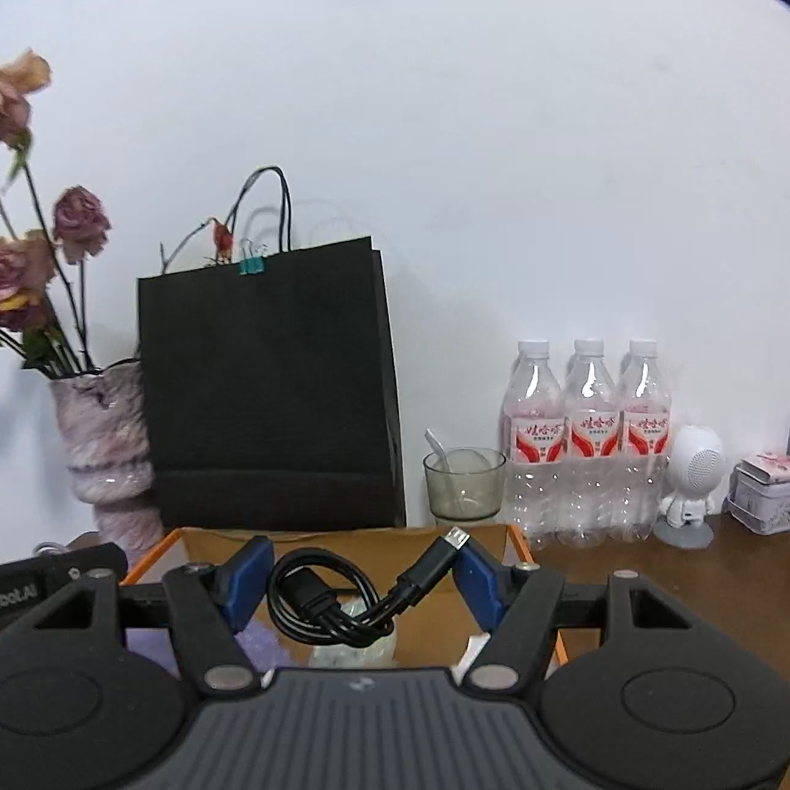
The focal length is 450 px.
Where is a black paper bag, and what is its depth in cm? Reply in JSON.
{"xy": [271, 401], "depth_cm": 40.3}
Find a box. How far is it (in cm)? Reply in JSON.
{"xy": [516, 541], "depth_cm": 35.6}
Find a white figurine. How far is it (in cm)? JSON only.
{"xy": [690, 487], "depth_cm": 40.4}
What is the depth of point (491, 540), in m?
0.393
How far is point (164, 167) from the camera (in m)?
0.454
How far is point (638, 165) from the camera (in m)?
0.374
